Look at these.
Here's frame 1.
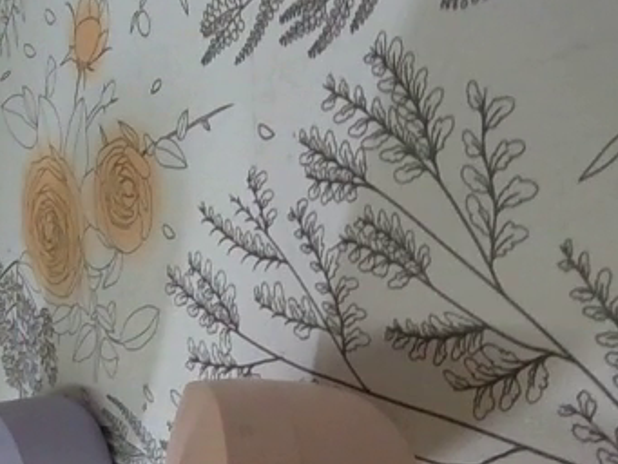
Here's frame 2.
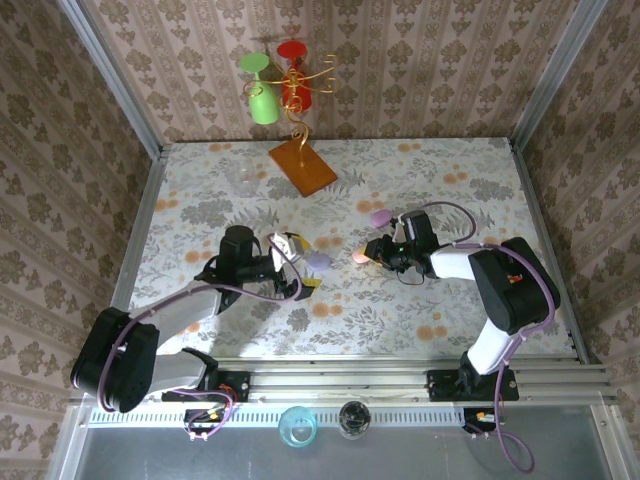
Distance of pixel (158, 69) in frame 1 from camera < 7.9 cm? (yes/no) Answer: no
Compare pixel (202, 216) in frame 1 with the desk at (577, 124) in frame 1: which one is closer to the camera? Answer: the desk at (577, 124) in frame 1
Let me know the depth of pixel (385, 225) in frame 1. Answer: 11 cm
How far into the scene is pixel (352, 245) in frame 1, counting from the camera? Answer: 11 cm
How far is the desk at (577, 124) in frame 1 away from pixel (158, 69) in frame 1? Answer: 9 cm
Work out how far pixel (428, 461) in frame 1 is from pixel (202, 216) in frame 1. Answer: 7 cm
